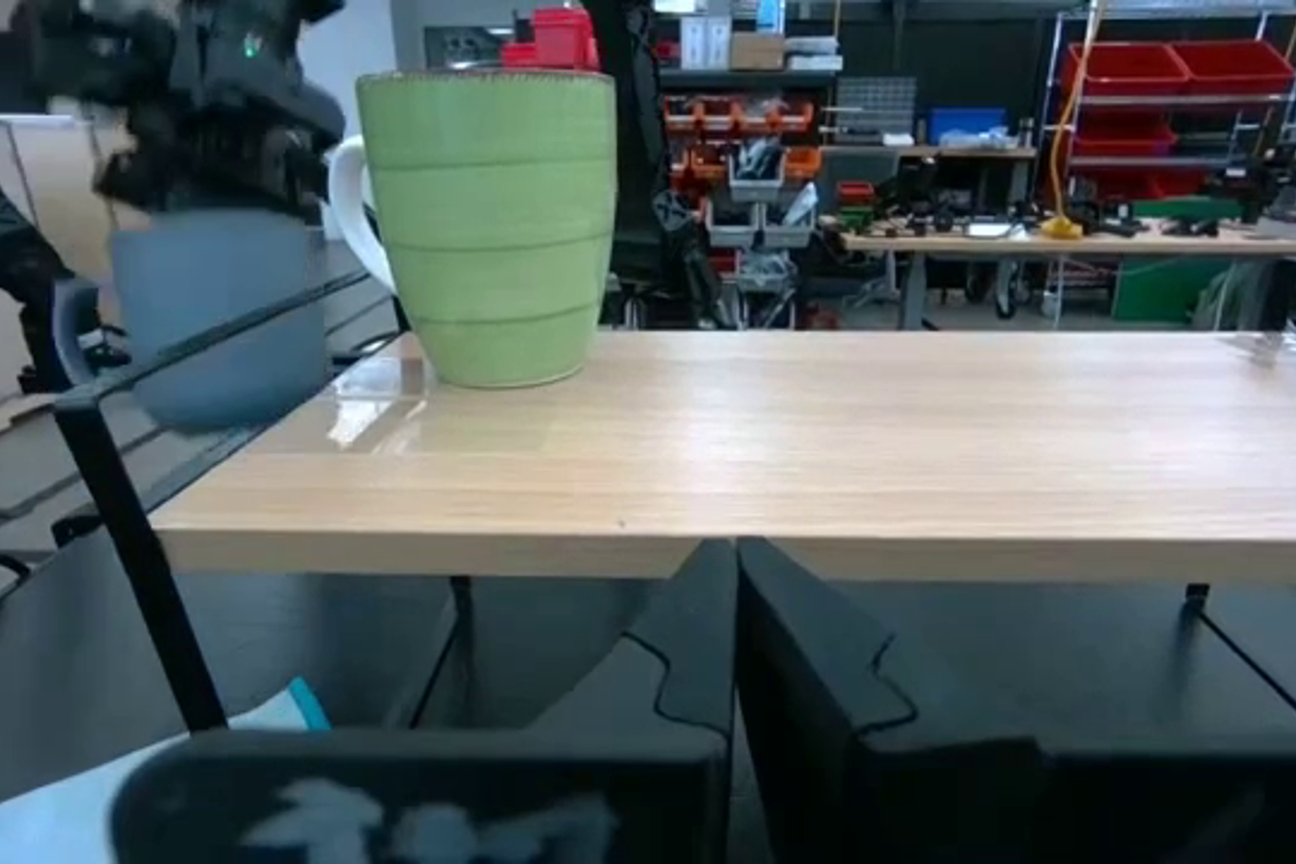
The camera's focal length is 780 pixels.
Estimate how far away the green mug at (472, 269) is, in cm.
26.5
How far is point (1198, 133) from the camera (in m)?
3.476
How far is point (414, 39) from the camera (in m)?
3.830
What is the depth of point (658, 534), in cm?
18.8
